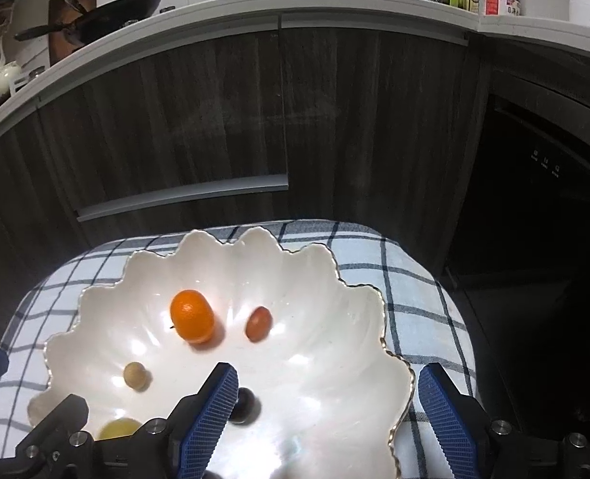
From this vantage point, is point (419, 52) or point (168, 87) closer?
point (419, 52)

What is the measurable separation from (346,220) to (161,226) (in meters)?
0.457

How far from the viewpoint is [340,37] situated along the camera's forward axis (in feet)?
1.464

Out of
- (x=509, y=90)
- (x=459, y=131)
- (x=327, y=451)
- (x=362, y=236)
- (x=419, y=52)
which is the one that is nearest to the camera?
(x=327, y=451)

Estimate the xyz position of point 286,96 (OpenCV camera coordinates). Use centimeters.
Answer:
(-2.2, -27.6, 52.2)

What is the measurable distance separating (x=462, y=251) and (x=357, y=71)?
47.4 cm

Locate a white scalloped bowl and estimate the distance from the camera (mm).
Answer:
[246, 240], 266 mm

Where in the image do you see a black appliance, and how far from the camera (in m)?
[564,290], 0.296 m

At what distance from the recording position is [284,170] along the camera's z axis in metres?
0.622

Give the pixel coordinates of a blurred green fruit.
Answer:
(119, 429)

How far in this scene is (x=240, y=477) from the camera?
0.151 metres

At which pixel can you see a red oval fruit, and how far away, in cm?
(259, 324), 24.2 cm

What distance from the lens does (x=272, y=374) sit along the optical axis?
0.218 metres

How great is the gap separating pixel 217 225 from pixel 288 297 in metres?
0.488

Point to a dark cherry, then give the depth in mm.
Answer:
(245, 405), 177 mm

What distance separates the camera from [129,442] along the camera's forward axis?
6.0 cm

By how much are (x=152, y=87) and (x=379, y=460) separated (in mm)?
656

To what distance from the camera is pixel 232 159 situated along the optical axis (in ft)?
1.977

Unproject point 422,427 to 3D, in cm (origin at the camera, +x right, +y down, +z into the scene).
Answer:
(8.9, 13.2, 16.6)

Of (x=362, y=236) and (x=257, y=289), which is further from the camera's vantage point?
(x=362, y=236)

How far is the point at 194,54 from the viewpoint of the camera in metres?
0.458

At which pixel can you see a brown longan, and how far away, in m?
(135,375), 0.203 m

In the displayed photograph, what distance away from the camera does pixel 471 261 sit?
1.961 feet
